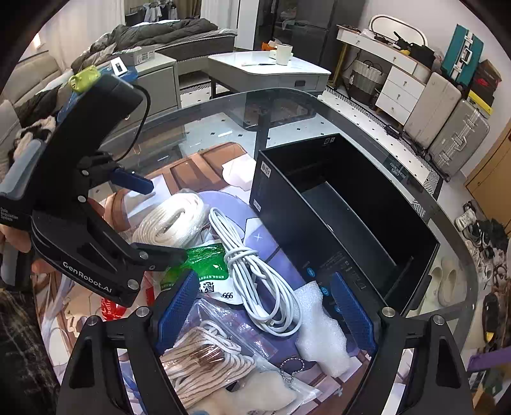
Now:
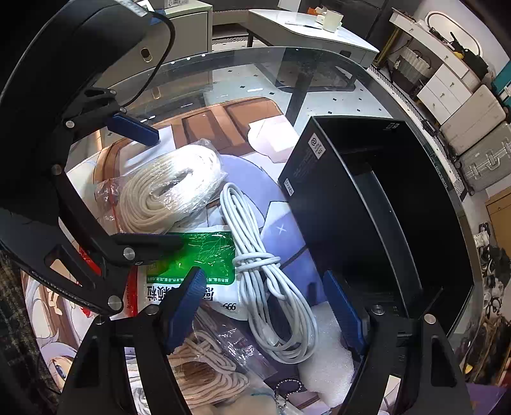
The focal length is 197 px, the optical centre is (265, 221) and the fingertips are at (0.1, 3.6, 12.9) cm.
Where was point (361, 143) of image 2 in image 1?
[307, 161]
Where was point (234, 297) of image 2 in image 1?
[230, 288]
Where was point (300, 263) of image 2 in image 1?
[277, 259]
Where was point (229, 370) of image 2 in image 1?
[235, 350]
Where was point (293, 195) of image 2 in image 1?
[262, 211]
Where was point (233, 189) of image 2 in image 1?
[217, 212]
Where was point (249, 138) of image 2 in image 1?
[224, 175]
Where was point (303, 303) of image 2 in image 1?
[284, 283]
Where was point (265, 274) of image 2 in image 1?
[248, 263]
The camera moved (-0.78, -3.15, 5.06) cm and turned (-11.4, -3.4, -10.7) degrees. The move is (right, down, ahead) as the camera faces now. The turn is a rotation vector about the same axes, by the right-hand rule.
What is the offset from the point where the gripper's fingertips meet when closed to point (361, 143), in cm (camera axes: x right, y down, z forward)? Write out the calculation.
Match in image 1: (307, 161)
Lens distortion: too large to triangulate
Estimated depth ≈ 15.1 cm
Right of the camera ≈ 8.6 cm
Down from the camera ≈ -7.0 cm
From the fingertips = (right, down, depth) - fingertips = (8.6, -7.0, 15.1) - (0.1, 3.6, 12.9) = (8.5, -10.6, 2.2) cm
Would closing now pinch that exact spot? no
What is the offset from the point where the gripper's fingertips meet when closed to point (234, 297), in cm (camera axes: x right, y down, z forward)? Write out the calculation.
Match in image 1: (230, 288)
Lens distortion: small
Without the rotation = (230, 288) rotated by (11.4, 3.4, 10.7) degrees = (235, 240)
Disparity in y = 240 - 297 = -57 px
Pixels from centre = 240 - 221 = 19 px
Depth = (focal length · move down - pixels from centre · move ahead) / disparity = (197 · (-3.15) - 19 · 5.06) / (-57) = (-620.55 - 96.14) / (-57) = -716.69 / (-57) = 12.6 cm
Right of the camera ≈ -2.1 cm
Down from the camera ≈ 5.2 cm
From the fingertips = (right, down, depth) - fingertips = (-2.1, 5.2, 12.6) - (0.1, 3.6, 12.9) = (-2.2, 1.6, -0.3) cm
Would closing now pinch that exact spot? maybe
